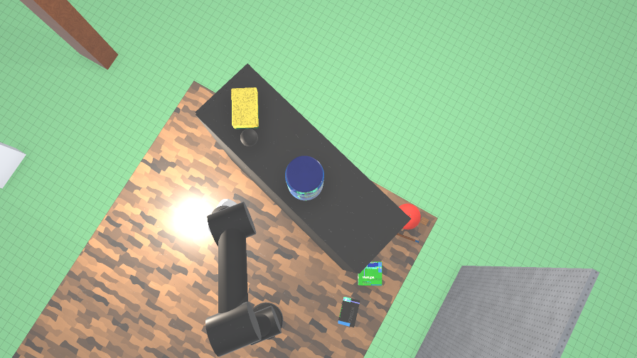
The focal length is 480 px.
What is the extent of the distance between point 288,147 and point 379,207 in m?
0.25

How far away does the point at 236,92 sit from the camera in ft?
3.57

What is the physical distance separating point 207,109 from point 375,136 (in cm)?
138.9

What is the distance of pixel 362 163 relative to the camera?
2.37m

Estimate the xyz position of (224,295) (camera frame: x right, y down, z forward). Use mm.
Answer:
(-200, 249, 1016)

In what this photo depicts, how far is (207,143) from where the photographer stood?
1619 millimetres

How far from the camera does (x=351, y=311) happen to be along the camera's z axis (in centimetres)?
152.8

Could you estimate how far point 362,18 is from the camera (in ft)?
8.20

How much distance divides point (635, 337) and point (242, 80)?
7.297 feet

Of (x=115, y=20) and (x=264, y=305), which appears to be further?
(x=115, y=20)

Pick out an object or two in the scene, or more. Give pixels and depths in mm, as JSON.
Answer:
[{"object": "box", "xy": [371, 275], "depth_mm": 1522}, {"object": "ball", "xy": [249, 137], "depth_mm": 1062}, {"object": "card", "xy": [348, 312], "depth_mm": 1528}, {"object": "jar", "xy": [304, 177], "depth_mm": 964}]

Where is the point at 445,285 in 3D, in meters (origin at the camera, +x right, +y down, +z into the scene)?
(0.602, 0.508, 2.269)

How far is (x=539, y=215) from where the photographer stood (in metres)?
2.33

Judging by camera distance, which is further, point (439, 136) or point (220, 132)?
point (439, 136)

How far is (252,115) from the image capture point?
108.0 centimetres

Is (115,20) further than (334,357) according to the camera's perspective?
Yes

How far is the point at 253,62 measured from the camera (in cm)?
245.0

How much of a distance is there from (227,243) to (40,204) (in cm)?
167.7
